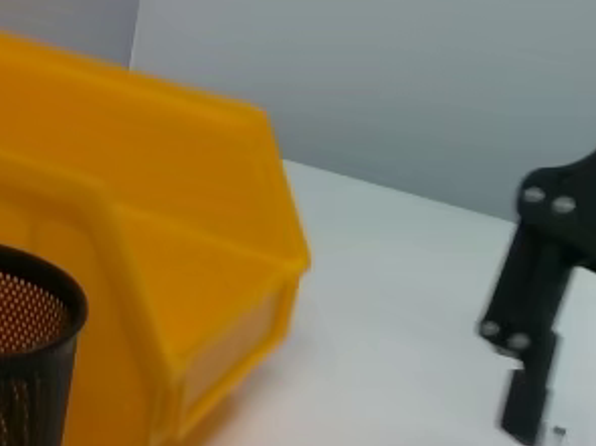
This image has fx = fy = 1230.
- Hey, which is nearer the camera, pixel [178, 41] or pixel [483, 271]?
- pixel [483, 271]
- What distance separates pixel [35, 325] from the camera?
- 38.6 cm
- Are the camera and pixel [63, 414] separated by more than 20 cm?
- yes
- Estimate the camera's range to pixel [293, 243].
- 53.9 cm
- Pixel [588, 188] and pixel [550, 436]: which of them is farther from the lens?
- pixel [550, 436]
- Calculate the distance from pixel [35, 325] to pixel [63, 414].
- 3.7 cm
